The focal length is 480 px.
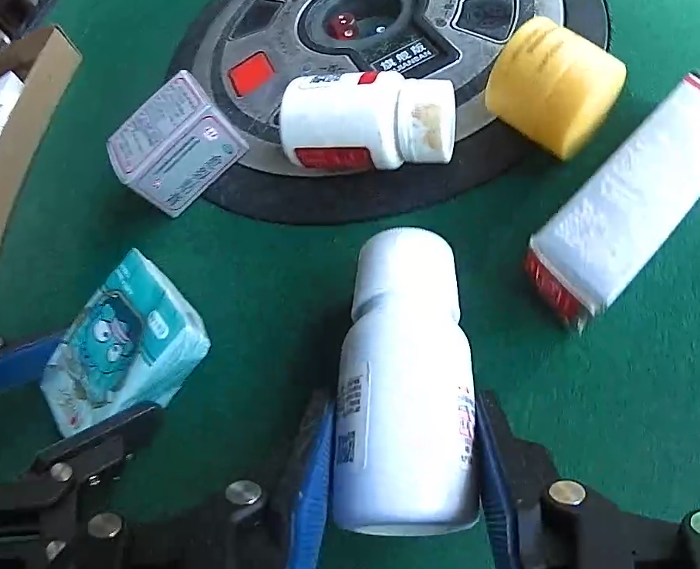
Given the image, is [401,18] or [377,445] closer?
[377,445]

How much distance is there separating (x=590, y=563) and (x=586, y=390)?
0.081 m

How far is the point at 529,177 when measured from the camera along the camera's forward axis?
155 mm

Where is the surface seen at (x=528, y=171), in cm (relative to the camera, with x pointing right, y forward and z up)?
(6.2, 15.6, 4.0)

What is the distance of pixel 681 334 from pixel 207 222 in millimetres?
183

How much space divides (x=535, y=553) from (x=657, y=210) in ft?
0.317

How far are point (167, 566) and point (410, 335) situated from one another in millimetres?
73

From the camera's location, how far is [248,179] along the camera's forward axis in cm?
19.3

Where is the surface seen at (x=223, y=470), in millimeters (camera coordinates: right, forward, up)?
(-46, 156, -65)

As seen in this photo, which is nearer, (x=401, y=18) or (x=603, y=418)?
(x=603, y=418)

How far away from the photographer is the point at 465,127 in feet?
0.551

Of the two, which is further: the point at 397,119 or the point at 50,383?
the point at 50,383

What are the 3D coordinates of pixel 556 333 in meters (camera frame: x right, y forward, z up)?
(0.063, 0.136, -0.015)

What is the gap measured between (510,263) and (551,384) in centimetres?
4.1

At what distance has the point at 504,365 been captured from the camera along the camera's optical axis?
0.138m

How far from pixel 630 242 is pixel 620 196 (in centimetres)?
1.4

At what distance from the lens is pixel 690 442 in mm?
111

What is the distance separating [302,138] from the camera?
0.154 metres

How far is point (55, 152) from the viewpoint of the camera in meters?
0.261

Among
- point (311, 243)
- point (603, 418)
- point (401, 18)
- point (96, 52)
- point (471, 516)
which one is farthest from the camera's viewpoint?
point (96, 52)

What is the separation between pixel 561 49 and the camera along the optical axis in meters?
0.127

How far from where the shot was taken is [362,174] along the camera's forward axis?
0.576 feet

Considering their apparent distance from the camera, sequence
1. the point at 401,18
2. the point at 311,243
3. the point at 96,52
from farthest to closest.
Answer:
the point at 96,52, the point at 401,18, the point at 311,243
